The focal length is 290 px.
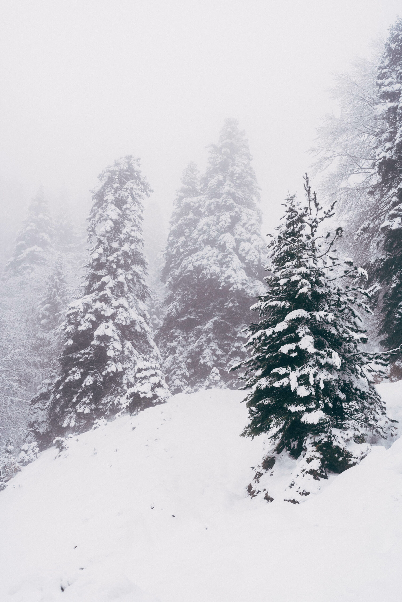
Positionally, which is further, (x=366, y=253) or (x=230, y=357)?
(x=230, y=357)

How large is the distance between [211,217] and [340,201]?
33.4 feet

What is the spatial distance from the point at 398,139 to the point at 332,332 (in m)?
7.33

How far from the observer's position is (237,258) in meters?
18.9

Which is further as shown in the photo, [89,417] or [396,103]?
[89,417]

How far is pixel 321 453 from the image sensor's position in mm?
4914

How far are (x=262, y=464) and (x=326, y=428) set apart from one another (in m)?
2.19

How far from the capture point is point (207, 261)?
19.3m

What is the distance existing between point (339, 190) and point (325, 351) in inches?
401

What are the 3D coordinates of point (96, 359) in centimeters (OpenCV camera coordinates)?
(-469, 265, 1309)

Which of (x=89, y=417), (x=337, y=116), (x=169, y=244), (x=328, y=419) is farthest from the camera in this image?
(x=169, y=244)

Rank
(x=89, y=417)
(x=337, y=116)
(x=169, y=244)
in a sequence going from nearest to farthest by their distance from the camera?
(x=89, y=417)
(x=337, y=116)
(x=169, y=244)

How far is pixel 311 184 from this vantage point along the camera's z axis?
13.7m

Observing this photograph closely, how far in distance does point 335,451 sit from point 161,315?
23.9m

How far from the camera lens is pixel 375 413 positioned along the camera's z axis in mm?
5562

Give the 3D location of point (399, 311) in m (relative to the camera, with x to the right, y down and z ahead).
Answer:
(5.73, 0.30, 8.41)

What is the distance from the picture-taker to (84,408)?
40.0 ft

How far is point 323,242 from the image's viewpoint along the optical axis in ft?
21.9

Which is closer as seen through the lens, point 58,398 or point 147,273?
point 58,398

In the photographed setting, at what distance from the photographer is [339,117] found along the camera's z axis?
14.1 metres

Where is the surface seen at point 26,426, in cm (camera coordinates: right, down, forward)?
(-839, 604, 1400)

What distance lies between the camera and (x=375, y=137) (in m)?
11.5

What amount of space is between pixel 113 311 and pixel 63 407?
15.3ft
